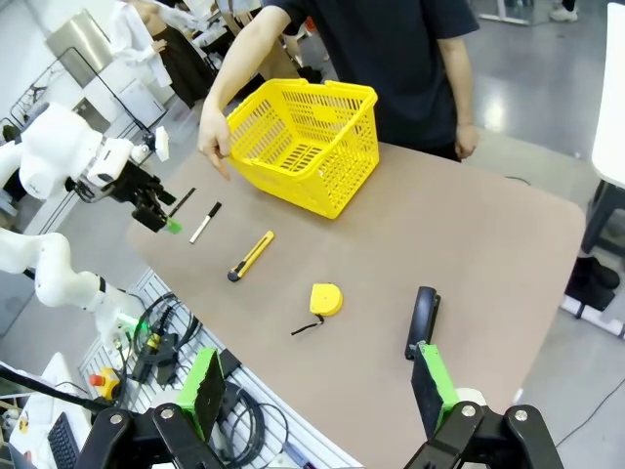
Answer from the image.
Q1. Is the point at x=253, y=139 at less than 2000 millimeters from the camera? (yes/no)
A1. yes

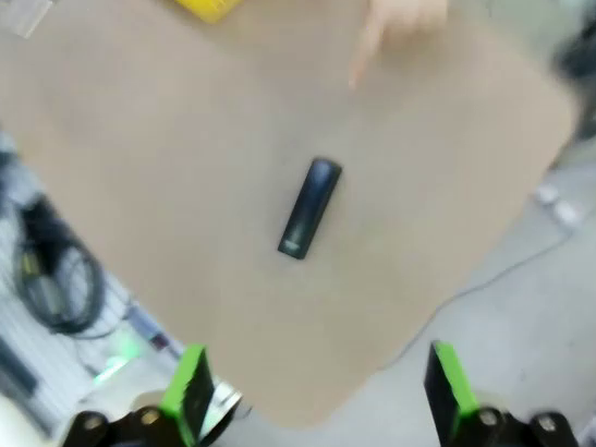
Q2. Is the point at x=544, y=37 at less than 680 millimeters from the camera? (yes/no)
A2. no

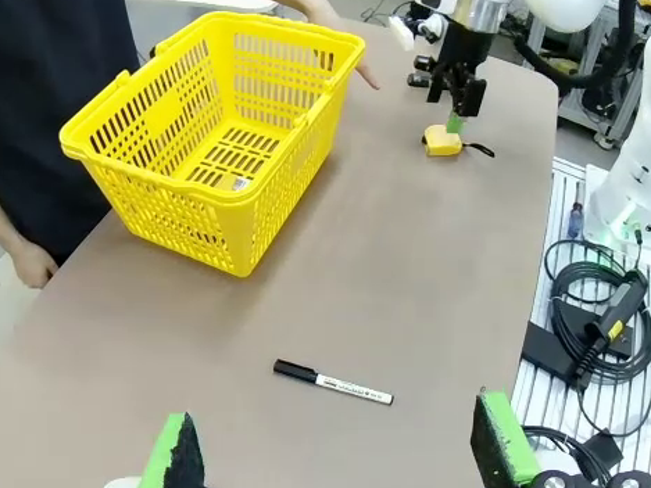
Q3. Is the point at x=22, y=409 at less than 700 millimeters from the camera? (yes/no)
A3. yes

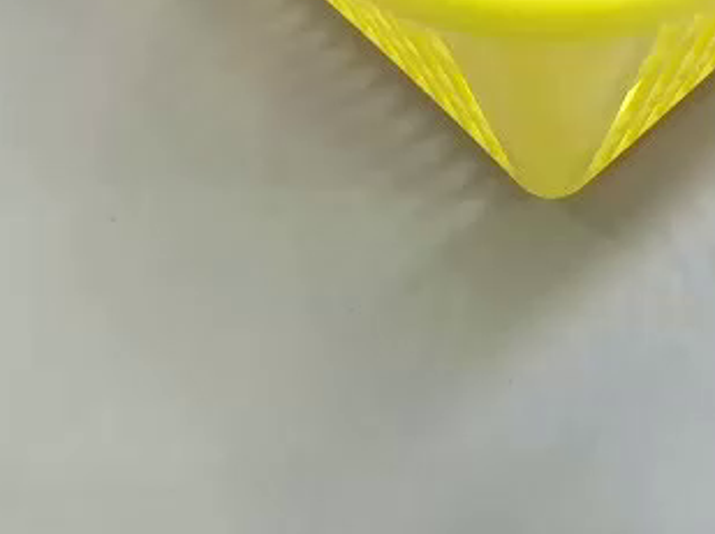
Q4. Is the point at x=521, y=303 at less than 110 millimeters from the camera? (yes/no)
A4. no

